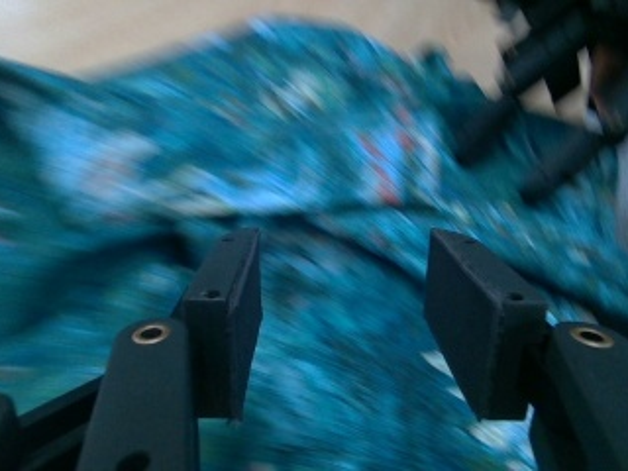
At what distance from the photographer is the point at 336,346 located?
0.15 metres

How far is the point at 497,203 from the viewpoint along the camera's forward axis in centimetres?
20.8

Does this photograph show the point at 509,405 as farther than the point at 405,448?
No

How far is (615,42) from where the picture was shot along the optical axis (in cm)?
21.6

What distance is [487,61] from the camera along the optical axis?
1.064ft

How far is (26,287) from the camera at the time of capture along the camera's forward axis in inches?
5.42

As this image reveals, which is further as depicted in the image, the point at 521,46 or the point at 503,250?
the point at 521,46

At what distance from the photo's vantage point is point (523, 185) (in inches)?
7.72

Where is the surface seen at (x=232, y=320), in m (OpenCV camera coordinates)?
(-0.014, 0.014, 0.072)

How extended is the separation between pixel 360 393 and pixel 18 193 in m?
0.15

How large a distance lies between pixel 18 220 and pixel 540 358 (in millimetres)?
167

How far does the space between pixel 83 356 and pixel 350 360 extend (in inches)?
3.48

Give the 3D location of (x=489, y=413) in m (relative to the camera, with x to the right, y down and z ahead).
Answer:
(0.031, 0.032, 0.076)

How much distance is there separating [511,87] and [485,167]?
1.71 inches

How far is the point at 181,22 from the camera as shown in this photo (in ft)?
0.87

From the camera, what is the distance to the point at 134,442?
1.82 inches

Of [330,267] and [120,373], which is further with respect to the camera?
[330,267]

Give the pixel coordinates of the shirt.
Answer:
(187, 167)
